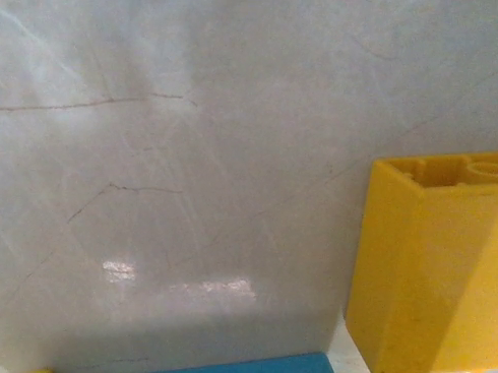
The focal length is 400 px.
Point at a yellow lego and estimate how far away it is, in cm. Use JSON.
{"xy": [437, 303], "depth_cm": 6.6}
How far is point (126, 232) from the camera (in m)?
0.07
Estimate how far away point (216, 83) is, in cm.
6.3
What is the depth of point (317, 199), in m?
0.07
